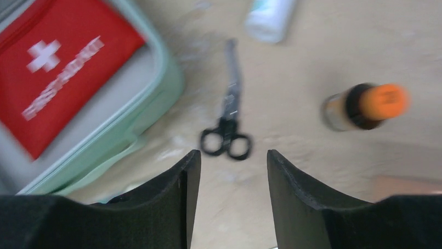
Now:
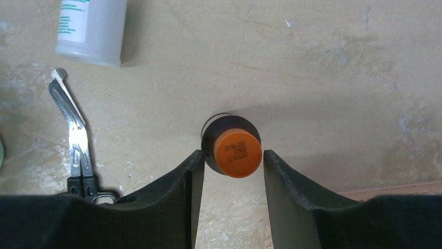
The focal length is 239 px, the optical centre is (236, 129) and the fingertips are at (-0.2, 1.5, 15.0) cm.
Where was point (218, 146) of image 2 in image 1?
[373, 93]
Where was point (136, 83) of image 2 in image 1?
[283, 58]
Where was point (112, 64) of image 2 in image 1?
[277, 37]
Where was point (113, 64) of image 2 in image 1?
[277, 38]
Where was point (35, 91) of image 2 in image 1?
[212, 52]
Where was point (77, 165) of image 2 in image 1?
[224, 110]
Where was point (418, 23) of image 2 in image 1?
out of view
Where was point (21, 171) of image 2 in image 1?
[186, 106]
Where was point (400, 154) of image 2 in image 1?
out of view
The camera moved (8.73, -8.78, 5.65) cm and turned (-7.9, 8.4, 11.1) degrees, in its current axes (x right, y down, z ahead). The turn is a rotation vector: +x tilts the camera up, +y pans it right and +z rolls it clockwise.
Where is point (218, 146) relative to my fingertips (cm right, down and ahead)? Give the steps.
In image 1: (373, 93)
Lens distortion: small
Without the rotation = (373, 93) rotated by (7.9, -8.4, -11.1) degrees = (322, 40)
Disparity in y = 40 - 146 = -106 px
Pixels from centre = 40 - 129 = -89 px
Depth = (focal length * move down - pixels from centre * move ahead) / disparity = (239 * (-8.78) - (-89) * 5.65) / (-106) = (-2098.42 - (-502.85)) / (-106) = -1595.57 / (-106) = 15.1 cm
Right of the camera = (x - centre x) * depth / focal length = (218 - 236) * 15.1 / 239 = -1.1 cm
Down from the camera = (y - centre y) * depth / focal length = (146 - 129) * 15.1 / 239 = 1.1 cm
From the fingertips = (right, down, depth) - fingertips = (-1.1, 1.1, 15.1) - (-0.2, 1.5, 15.0) = (-0.9, -0.4, 0.1) cm
Is that point where the fingertips would close? yes
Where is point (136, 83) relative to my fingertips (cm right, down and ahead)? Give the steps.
In image 1: (283, 58)
Lens distortion: small
Without the rotation = (283, 58) rotated by (7.9, -8.4, -11.1) degrees = (231, 17)
Disparity in x = 231 - 136 = 95 px
Pixels from centre = 231 - 236 = -5 px
Depth = (focal length * move right - pixels from centre * move ahead) / disparity = (239 * 8.73 - (-5) * 5.65) / 95 = (2086.47 - (-28.25)) / 95 = 2114.72 / 95 = 22.3 cm
Right of the camera = (x - centre x) * depth / focal length = (136 - 236) * 22.3 / 239 = -9.3 cm
Down from the camera = (y - centre y) * depth / focal length = (83 - 129) * 22.3 / 239 = -4.3 cm
From the fingertips = (right, down, depth) - fingertips = (-9.3, -4.3, 22.3) - (-0.2, 1.5, 15.0) = (-9.1, -5.8, 7.3) cm
Is that point where the fingertips would close? no
